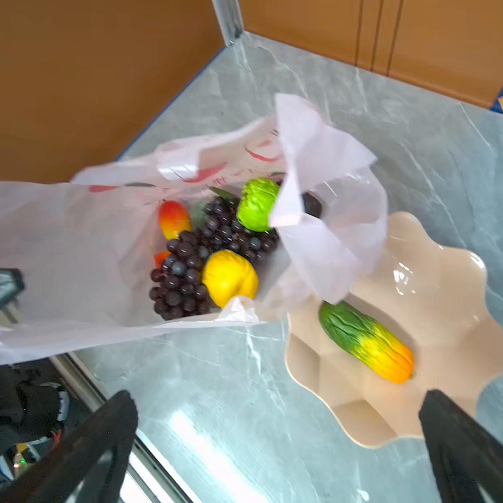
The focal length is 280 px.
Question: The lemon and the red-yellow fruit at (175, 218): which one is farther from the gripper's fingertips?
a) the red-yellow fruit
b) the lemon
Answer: a

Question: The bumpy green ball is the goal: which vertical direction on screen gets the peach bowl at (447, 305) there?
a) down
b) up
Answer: b

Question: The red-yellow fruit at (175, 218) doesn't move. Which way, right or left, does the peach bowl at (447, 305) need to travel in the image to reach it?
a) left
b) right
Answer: a

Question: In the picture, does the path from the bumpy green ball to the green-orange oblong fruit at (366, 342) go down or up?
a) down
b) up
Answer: a

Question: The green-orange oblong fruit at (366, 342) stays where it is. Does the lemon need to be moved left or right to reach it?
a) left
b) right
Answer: b

